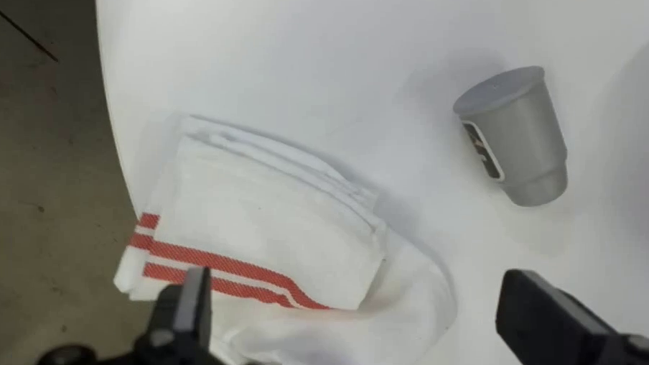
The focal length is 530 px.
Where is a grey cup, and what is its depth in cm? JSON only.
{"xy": [503, 109], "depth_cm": 26.3}
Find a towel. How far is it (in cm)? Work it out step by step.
Location: (334, 302)
Edges: (147, 204), (440, 334)
Apparent size = sqrt((440 - 147)**2 + (334 - 204)**2) = 321 px
Real size ~ 20.2 cm
Depth = focal length * real size / apparent size = 530 * 20.2 / 321 = 33.4 cm
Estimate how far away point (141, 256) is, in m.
0.349
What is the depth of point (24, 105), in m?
1.217
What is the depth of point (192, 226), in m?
0.337
